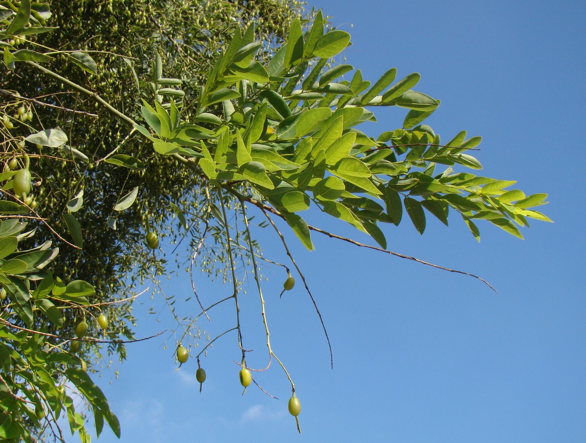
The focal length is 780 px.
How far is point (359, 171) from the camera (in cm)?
60.0
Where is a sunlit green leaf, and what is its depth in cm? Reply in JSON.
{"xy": [49, 137], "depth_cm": 73.8}
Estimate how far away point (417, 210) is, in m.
0.717
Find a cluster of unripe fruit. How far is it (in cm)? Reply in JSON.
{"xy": [242, 378], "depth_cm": 67.4}
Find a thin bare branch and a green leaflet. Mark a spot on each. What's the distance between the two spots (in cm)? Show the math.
Thin bare branch: at (303, 283), depth ≈ 69.8 cm
Green leaflet: at (299, 229), depth ≈ 62.0 cm
Offset in the image plane ≈ 4.9 cm
Depth offset = 69.8 − 62.0 = 7.8 cm
Total distance = √(offset in the image plane² + depth offset²) = √(4.9² + 7.8²) = 9.2 cm
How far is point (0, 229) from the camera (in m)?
0.689
